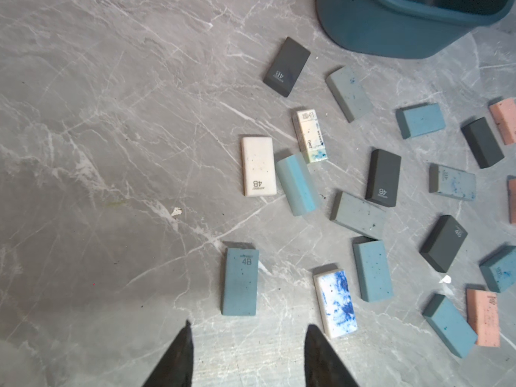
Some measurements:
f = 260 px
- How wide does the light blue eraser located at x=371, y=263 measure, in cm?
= 2.7
